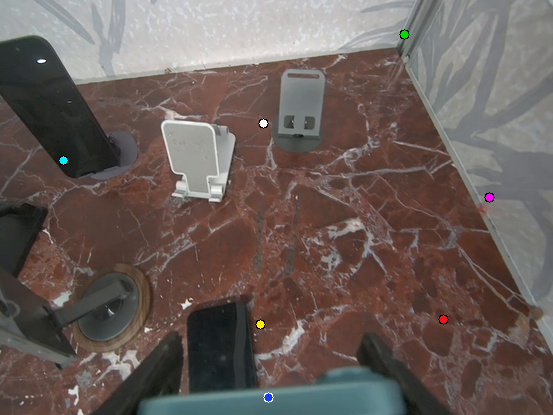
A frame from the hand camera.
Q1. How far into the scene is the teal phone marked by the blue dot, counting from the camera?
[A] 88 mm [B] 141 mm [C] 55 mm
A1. [C] 55 mm

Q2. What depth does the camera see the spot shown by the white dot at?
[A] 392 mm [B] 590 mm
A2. [A] 392 mm

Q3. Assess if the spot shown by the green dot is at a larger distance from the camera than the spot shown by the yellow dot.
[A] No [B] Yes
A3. [B] Yes

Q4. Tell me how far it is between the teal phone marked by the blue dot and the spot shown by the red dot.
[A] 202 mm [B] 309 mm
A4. [B] 309 mm

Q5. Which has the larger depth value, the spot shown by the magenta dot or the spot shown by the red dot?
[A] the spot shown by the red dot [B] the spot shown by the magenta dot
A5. [B] the spot shown by the magenta dot

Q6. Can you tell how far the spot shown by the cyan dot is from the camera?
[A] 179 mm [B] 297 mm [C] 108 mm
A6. [B] 297 mm

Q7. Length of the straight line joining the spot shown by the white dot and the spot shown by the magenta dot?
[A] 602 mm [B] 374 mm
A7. [B] 374 mm

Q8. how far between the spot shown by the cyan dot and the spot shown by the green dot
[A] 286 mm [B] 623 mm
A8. [B] 623 mm

